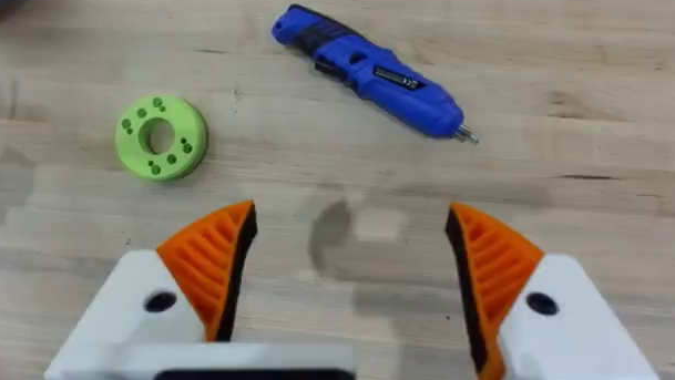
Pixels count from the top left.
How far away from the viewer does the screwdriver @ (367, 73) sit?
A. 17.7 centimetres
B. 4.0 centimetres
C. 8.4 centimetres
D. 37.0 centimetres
D. 37.0 centimetres
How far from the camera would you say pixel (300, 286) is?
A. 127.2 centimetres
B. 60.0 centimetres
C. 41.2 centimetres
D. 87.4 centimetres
C. 41.2 centimetres
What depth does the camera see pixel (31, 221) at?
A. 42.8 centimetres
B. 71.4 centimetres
A. 42.8 centimetres
